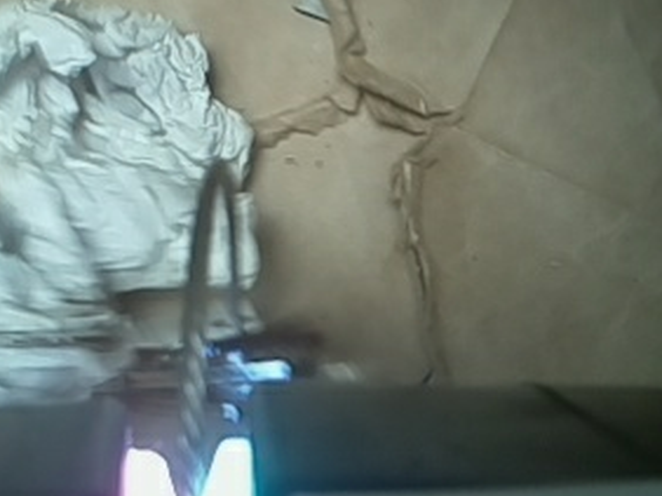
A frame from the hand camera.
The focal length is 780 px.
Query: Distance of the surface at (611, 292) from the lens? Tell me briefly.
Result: Maybe 160 mm.
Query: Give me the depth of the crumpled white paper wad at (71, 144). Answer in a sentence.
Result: The camera is 133 mm from the crumpled white paper wad at (71, 144).
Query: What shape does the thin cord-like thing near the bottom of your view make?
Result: It makes a tall, narrow loop that curves over at the top.
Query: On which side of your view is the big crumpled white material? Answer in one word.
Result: Left
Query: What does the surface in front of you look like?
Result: A creased, brown, paper-like surface
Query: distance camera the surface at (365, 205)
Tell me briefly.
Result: About 153 mm from the camera.
